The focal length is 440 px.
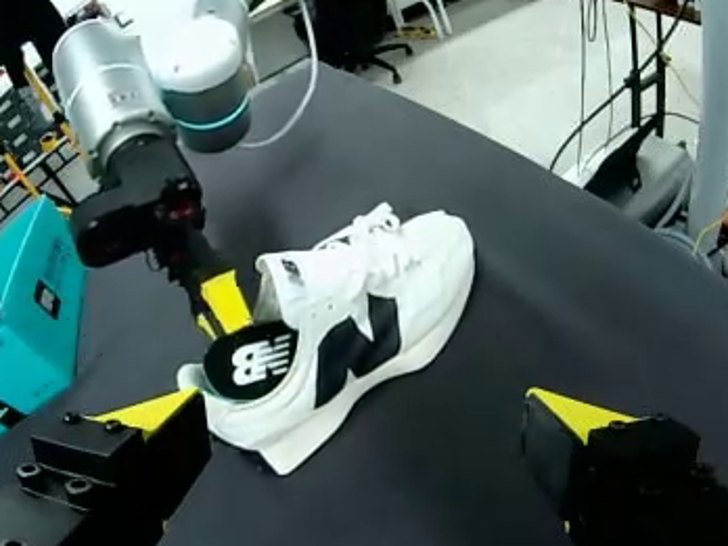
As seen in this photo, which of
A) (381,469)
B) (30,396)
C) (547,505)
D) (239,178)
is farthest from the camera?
(239,178)

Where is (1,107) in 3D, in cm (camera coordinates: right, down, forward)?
(-235.4, -98.8, 197.9)

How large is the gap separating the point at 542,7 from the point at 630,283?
328.6cm

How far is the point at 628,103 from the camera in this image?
5.240 ft

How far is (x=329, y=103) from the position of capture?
2.682ft

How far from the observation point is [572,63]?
2.026 metres

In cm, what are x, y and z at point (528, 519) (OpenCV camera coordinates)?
(11.3, 17.6, 26.1)

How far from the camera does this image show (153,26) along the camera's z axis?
2505 mm

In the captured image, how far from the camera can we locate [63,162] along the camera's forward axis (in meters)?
2.826

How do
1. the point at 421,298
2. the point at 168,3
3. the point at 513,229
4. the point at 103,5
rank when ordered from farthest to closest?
the point at 168,3 > the point at 103,5 > the point at 513,229 > the point at 421,298

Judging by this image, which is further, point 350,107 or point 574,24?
point 574,24

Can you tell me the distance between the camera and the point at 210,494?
1.180ft

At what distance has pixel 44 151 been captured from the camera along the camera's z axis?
2248 mm

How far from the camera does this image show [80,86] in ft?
1.088

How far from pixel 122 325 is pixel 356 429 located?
0.418m

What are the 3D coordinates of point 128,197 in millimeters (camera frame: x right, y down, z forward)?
(-181, -54, 302)

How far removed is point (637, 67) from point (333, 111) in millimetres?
904

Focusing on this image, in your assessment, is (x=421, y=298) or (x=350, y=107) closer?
(x=421, y=298)

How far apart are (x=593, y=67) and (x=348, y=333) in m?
2.283

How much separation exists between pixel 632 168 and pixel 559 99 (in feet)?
3.757

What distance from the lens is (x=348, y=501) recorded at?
32.0 centimetres

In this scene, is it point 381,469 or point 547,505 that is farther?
point 381,469

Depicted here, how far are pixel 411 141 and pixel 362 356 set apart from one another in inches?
14.91
